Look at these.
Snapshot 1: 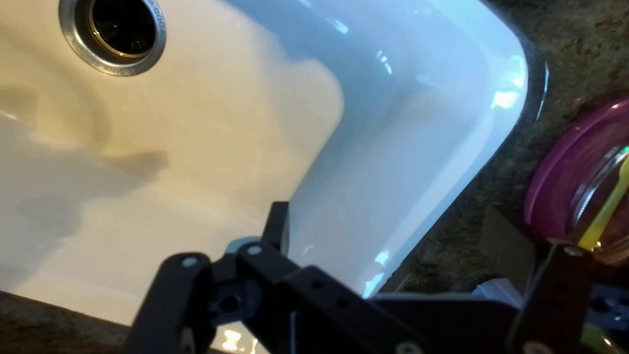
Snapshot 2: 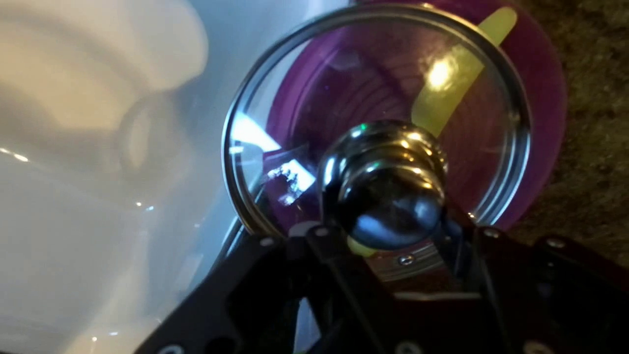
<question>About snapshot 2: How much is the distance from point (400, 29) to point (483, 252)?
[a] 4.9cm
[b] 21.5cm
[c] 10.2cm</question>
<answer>[c] 10.2cm</answer>
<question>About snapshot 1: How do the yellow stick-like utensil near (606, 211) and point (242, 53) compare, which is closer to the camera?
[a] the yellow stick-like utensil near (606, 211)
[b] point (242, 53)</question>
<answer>[a] the yellow stick-like utensil near (606, 211)</answer>
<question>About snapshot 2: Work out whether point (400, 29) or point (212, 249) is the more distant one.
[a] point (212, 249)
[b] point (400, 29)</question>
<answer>[a] point (212, 249)</answer>
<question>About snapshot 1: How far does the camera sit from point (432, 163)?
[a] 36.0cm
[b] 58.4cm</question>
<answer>[a] 36.0cm</answer>
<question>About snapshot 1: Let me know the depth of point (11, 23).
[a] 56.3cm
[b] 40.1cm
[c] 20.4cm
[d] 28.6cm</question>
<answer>[b] 40.1cm</answer>
